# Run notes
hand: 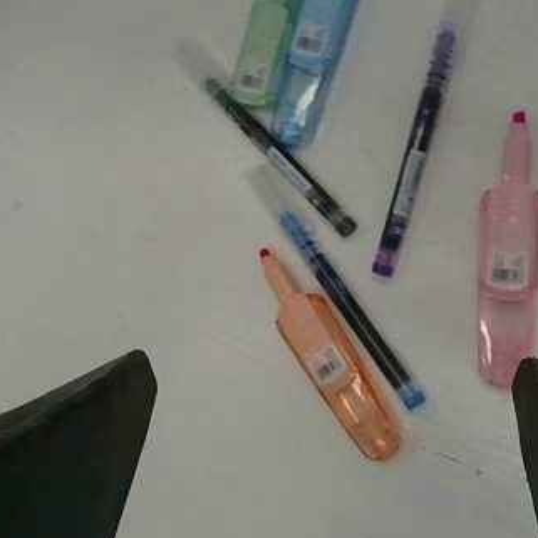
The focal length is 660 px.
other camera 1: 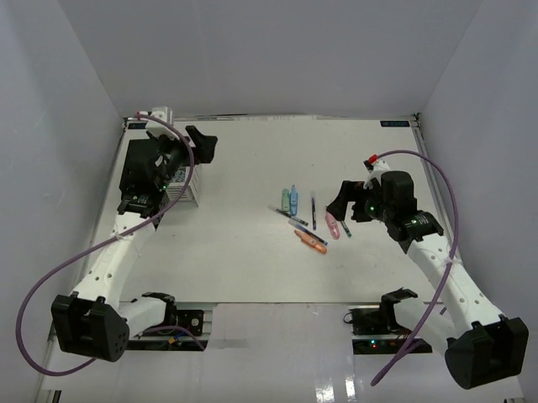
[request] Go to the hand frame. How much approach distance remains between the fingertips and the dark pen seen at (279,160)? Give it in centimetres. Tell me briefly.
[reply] About 17.4 cm along the axis.
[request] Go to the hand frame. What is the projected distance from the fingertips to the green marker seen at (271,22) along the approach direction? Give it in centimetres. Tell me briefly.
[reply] 22.3 cm.
